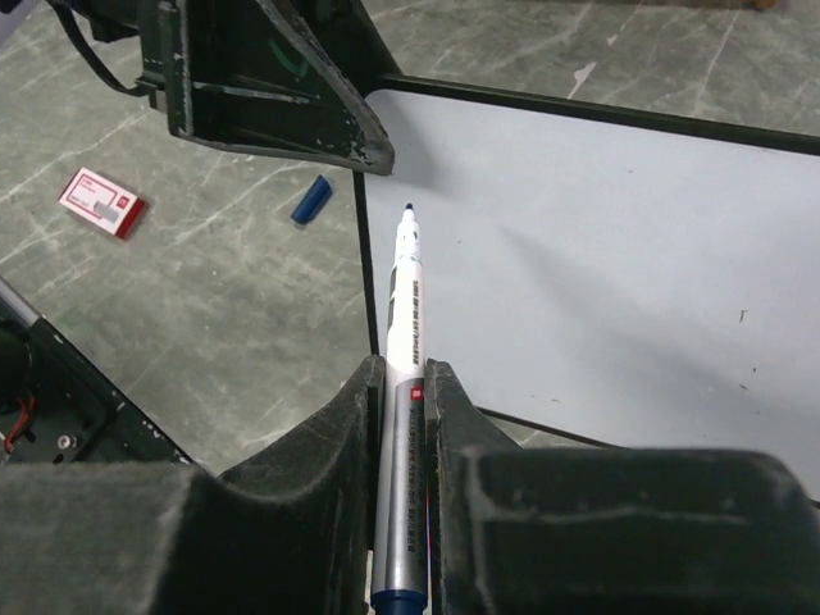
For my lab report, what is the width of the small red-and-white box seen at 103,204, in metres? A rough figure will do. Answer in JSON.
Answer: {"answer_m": 0.04}
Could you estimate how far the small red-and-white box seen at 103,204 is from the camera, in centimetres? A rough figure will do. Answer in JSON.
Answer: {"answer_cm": 46}
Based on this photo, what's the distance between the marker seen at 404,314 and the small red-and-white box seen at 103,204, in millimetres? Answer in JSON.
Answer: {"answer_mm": 423}
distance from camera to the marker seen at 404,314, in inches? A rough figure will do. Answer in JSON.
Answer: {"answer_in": 6}
